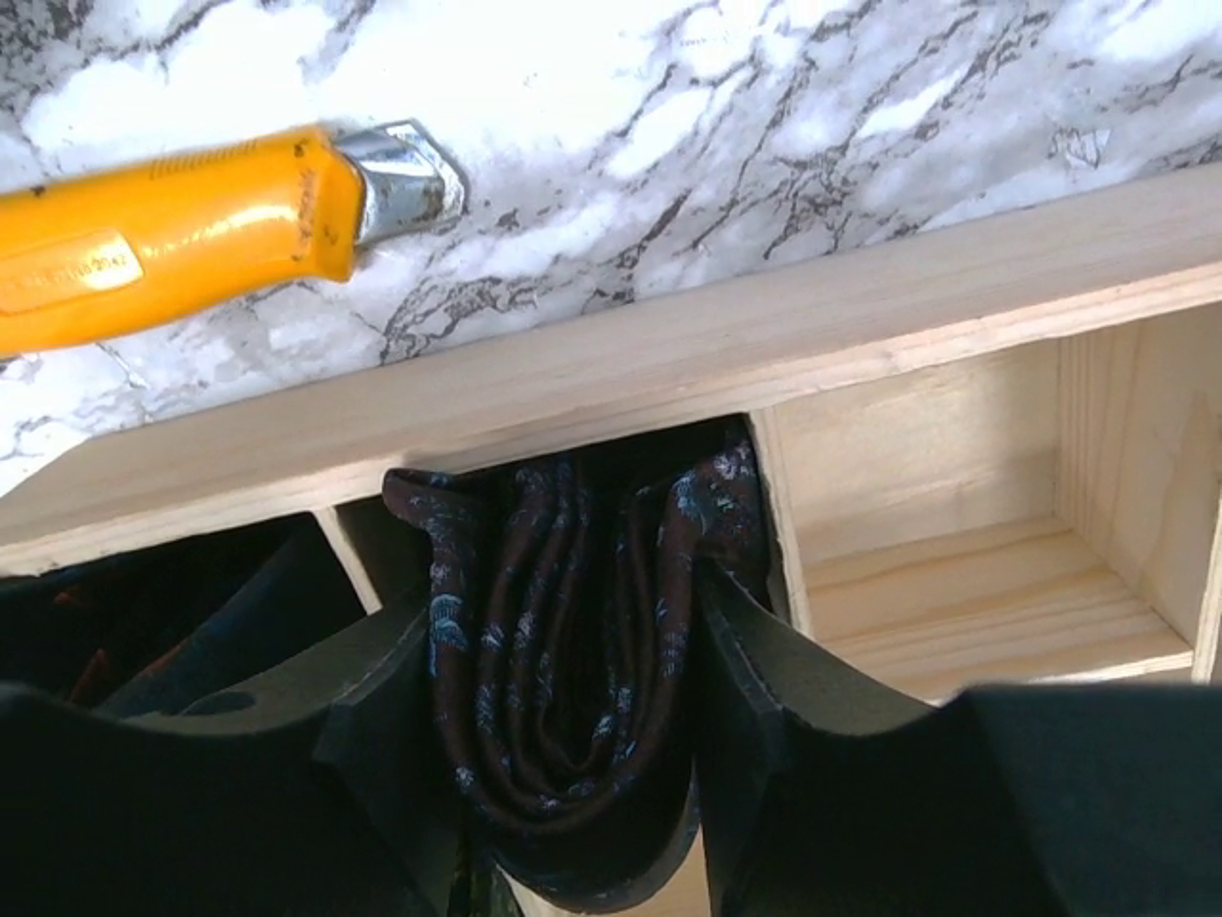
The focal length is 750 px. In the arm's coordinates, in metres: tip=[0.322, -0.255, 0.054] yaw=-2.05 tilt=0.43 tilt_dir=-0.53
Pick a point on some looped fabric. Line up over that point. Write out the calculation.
Looped fabric: at (562, 606)
Going straight down, the gripper lands at: (583, 562)
Error right in the picture ≈ -0.003 m
Error up in the picture ≈ 0.010 m, after correcting for the viewing angle (in raw pixels, the point is below the landing spot)
Picture right, in the arm's axes = (cos(yaw), sin(yaw)) = (cos(-2.05), sin(-2.05)) = (-0.461, -0.887)
Picture up, in the arm's axes = (-sin(yaw), cos(yaw)) = (0.887, -0.461)
Move = error right × picture right + error up × picture up = -0.003 × (-0.461, -0.887) + 0.010 × (0.887, -0.461) = (0.010, -0.002) m
Goal = tip + move = (0.322, -0.255) + (0.010, -0.002) = (0.332, -0.257) m
Distance to move = √(0.010² + (-0.002)²) = 0.010 m
Already lined up (within 0.02 m)? 0.010 < 0.02, so yes
